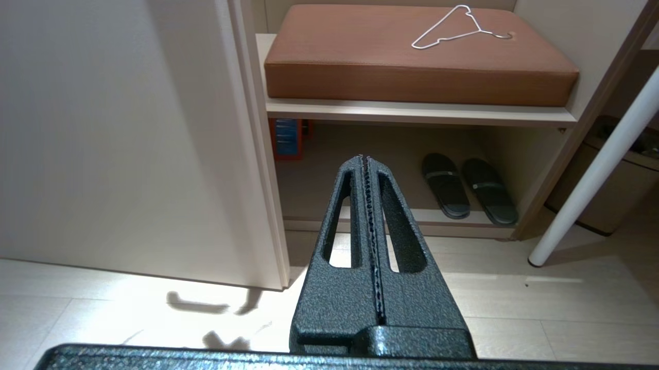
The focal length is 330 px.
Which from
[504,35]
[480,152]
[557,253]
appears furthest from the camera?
[480,152]

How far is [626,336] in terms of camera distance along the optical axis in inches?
32.02

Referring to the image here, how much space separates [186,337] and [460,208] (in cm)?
82.4

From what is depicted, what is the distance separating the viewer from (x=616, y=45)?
2.051ft

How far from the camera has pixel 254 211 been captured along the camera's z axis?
27.08 inches

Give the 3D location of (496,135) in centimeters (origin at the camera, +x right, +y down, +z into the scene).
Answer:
(56.3, -16.4, 111.8)

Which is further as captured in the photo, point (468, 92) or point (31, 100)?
point (468, 92)

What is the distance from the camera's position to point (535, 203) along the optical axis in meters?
0.90

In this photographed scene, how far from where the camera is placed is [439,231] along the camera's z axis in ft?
3.33

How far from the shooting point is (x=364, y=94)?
0.77 metres

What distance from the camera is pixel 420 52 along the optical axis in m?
0.76

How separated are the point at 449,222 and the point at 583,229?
1.494 feet

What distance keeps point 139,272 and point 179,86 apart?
2.106 feet

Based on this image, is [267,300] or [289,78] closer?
[289,78]

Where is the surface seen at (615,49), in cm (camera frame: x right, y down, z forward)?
(54.5, -25.6, 62.8)

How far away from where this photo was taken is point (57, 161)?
66.2 cm

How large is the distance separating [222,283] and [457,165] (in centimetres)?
85.2

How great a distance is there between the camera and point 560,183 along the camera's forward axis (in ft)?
3.29

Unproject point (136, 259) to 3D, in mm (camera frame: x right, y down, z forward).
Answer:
(-514, 201, 880)

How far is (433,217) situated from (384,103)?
41.8 cm

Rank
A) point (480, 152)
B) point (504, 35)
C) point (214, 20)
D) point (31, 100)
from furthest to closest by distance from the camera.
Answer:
1. point (480, 152)
2. point (504, 35)
3. point (31, 100)
4. point (214, 20)

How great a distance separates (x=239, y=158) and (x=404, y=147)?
77.3 cm

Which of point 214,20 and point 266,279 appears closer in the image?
point 214,20
